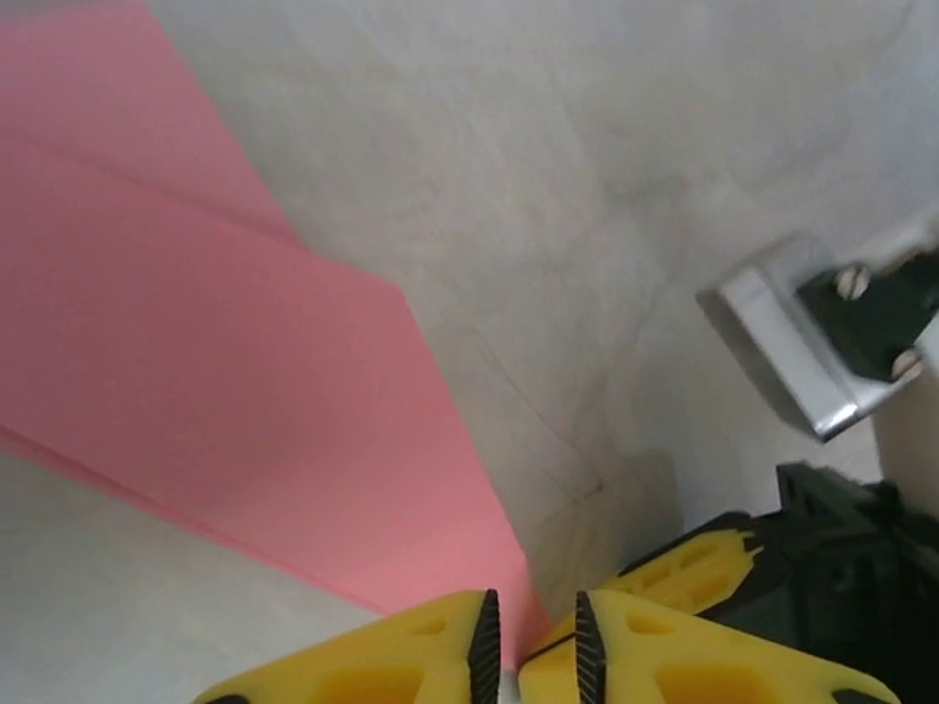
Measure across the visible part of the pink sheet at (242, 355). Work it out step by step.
True size ≈ 6.0 cm
Endpoints: (98, 485), (343, 266)
Apparent size = √((343 − 98)² + (485 − 266)²) = 329 px
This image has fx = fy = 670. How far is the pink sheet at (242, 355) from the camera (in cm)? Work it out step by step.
Depth = focal length × true size ÷ apparent size = 670 × 6.0 ÷ 329 = 12.2 cm
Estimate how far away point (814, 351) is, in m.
0.133
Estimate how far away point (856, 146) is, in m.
0.280
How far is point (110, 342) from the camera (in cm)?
11.3
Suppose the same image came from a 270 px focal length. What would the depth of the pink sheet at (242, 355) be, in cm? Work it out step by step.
Depth = focal length × true size ÷ apparent size = 270 × 6.0 ÷ 329 = 4.9 cm
